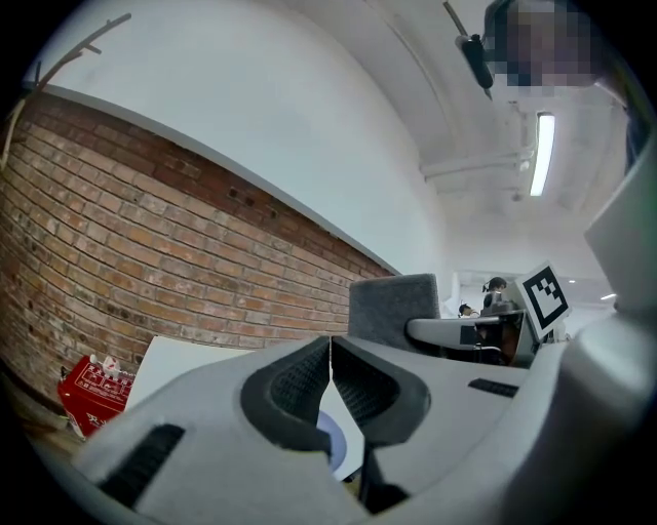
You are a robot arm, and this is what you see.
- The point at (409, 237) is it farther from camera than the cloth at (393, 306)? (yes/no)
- Yes
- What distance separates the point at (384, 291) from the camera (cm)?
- 19.9 centimetres
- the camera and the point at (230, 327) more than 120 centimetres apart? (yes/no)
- No
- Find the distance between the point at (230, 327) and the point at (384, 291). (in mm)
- 662 millimetres
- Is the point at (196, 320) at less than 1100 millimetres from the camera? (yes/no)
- Yes
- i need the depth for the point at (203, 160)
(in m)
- 0.454 metres
